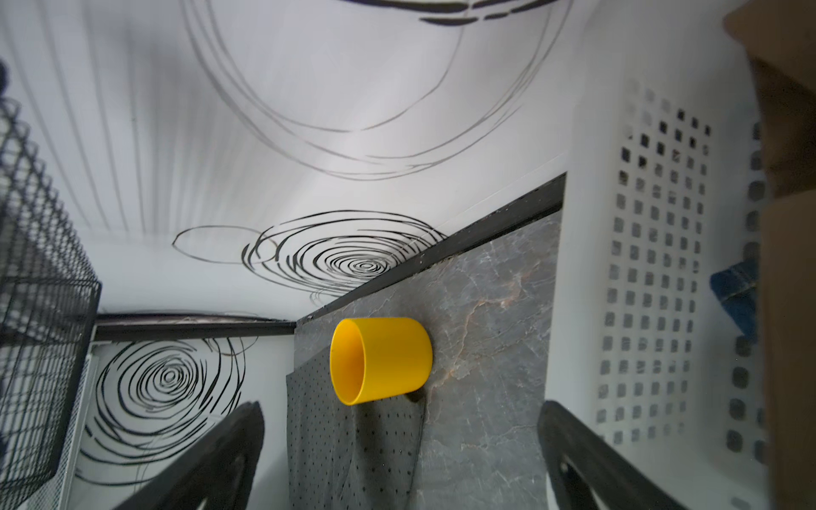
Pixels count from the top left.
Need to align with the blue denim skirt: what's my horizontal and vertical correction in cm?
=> right: 18.1 and up: 0.2
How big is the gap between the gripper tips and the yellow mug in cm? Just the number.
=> 20.3
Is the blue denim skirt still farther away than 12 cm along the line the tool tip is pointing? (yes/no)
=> No
